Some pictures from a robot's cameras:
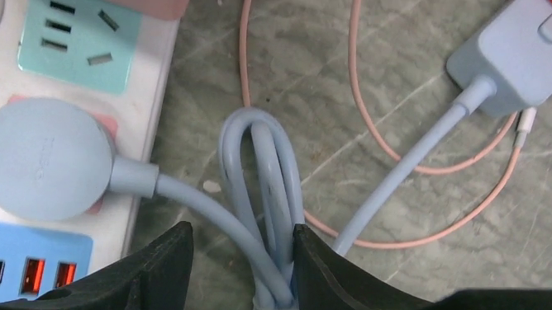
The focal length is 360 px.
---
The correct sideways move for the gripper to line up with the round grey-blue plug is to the left.
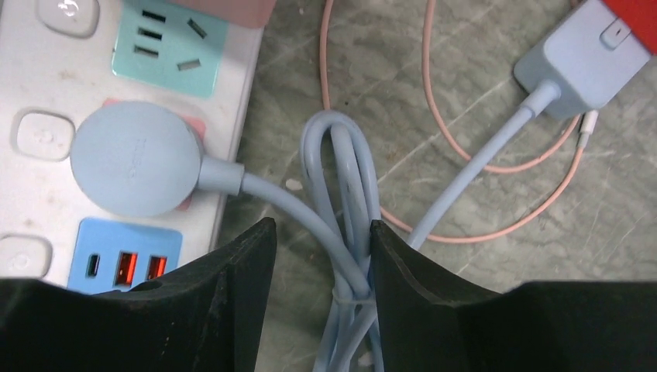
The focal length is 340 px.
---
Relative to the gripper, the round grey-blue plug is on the left.
